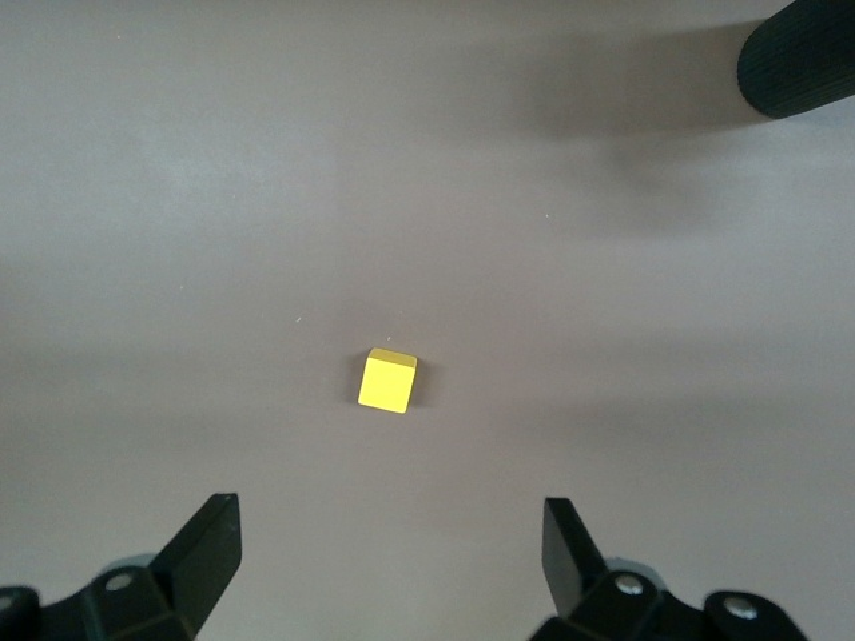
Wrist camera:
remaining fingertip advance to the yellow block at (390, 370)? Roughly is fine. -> Around 0.35 metres to go.
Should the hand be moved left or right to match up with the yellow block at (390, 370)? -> Looks like left.
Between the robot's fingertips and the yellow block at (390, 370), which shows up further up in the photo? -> In the photo, the yellow block at (390, 370) appears further up.
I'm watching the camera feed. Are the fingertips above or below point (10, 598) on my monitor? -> In the shot, the fingertips are above point (10, 598).
